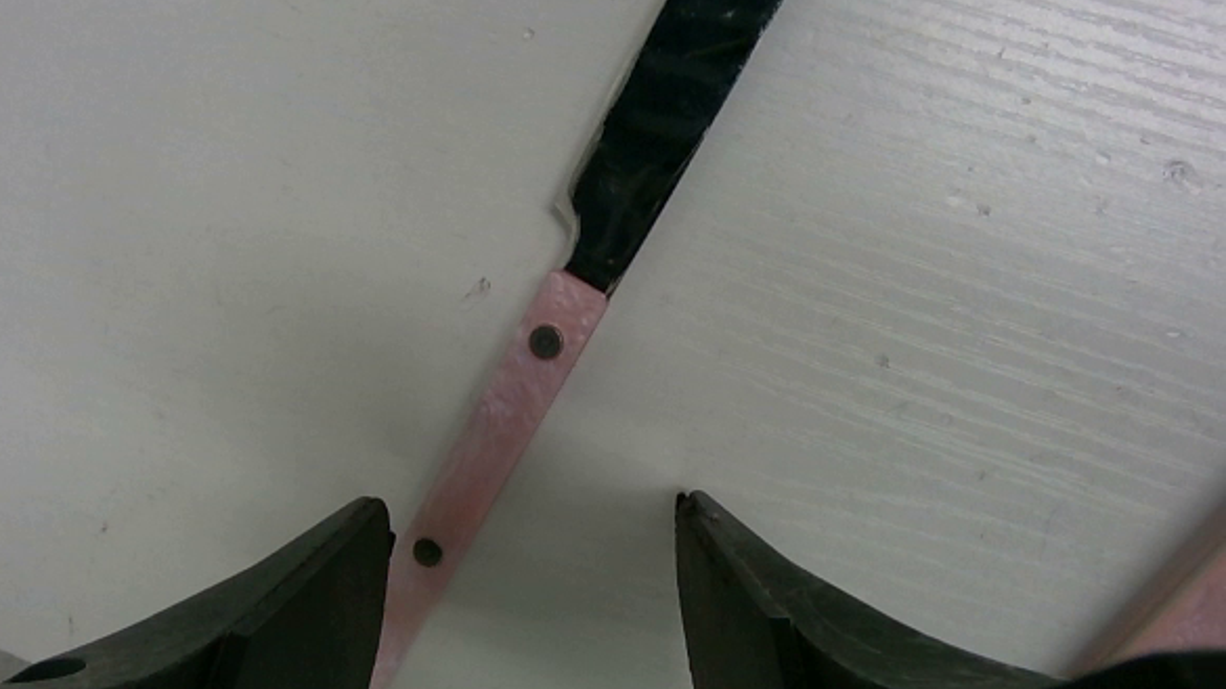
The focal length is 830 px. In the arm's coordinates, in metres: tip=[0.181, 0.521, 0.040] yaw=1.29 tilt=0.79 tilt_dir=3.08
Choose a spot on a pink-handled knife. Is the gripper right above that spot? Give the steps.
Pink-handled knife: at (516, 426)
Where the gripper would land: (542, 504)
Error right in the image ≈ -0.004 m
Error up in the image ≈ 0.015 m
Image right, in the arm's axes = (cos(yaw), sin(yaw)) = (cos(1.29), sin(1.29)) = (0.277, 0.961)
Image up, in the arm's axes = (-sin(yaw), cos(yaw)) = (-0.961, 0.277)
Move = error right × image right + error up × image up = -0.004 × (0.277, 0.961) + 0.015 × (-0.961, 0.277) = (-0.016, 0.000) m
Target = tip + move = (0.181, 0.521) + (-0.016, 0.000) = (0.165, 0.521) m
Distance to move = √((-0.016)² + 0.000²) = 0.016 m
Lined up (within 0.02 m)? 0.016 < 0.02, so yes
